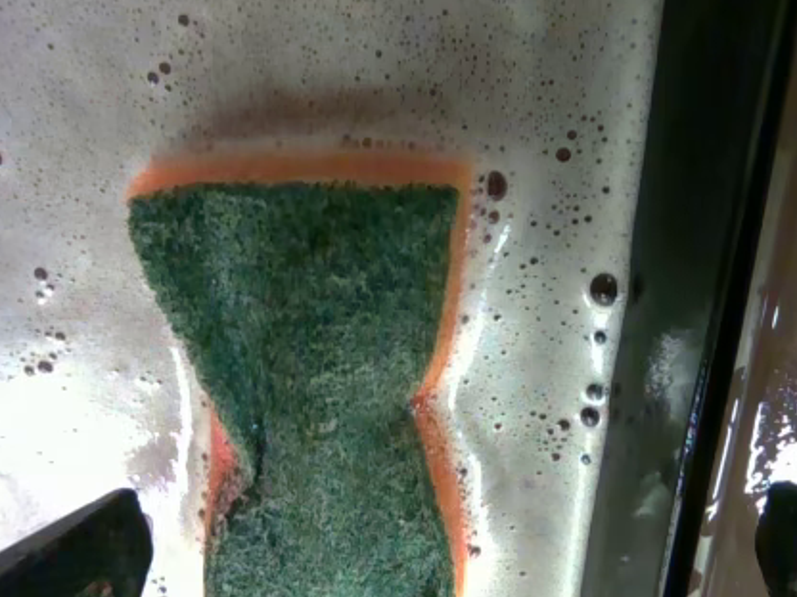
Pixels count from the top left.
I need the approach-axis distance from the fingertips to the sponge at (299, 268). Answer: 1.5cm
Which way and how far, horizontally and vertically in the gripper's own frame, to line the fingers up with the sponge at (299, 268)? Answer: 2.3cm to the left; 3.5cm up
